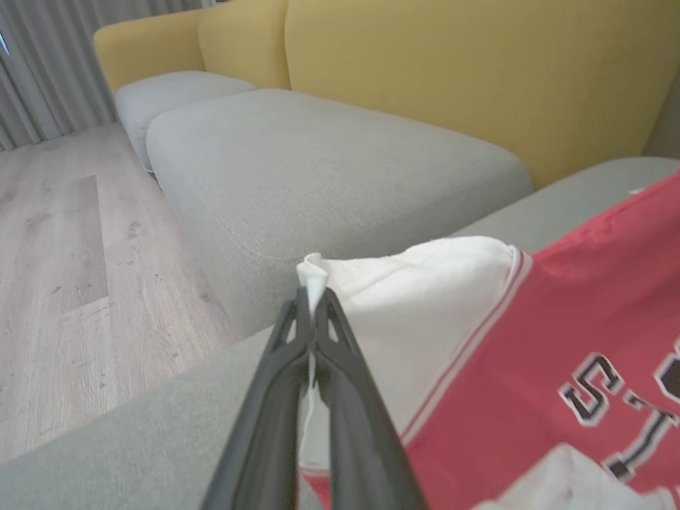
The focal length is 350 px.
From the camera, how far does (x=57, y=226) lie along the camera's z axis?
4.278ft

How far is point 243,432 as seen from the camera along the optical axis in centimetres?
5.8

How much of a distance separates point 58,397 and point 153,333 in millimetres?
227

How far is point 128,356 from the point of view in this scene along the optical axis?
741 mm

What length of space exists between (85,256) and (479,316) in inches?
52.11

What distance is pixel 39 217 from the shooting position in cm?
138.5

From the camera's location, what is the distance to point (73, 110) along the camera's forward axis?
101.94 inches

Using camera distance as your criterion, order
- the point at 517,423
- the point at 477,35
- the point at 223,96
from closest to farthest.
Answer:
the point at 517,423 → the point at 477,35 → the point at 223,96

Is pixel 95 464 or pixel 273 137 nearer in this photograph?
pixel 95 464

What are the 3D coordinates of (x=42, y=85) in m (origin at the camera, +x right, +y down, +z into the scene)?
(-2.257, -1.304, 2.421)

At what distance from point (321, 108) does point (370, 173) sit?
0.453 metres

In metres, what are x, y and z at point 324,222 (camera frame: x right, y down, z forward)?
(-0.023, -0.046, 0.486)

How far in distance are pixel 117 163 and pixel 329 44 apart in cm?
145.6

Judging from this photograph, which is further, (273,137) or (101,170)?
(101,170)

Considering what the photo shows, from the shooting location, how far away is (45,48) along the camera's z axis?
2341mm

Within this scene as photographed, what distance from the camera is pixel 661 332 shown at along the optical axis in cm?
24.2

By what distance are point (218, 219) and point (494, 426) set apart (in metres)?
0.484

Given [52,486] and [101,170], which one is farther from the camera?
[101,170]

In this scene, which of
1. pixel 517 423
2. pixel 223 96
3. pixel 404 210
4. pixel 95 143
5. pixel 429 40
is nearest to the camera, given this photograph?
pixel 517 423

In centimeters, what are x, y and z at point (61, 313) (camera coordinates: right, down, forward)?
(-77.1, 16.1, 87.5)

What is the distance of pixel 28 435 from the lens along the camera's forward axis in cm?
58.9

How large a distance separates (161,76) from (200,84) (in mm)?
594

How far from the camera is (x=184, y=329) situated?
0.803 metres
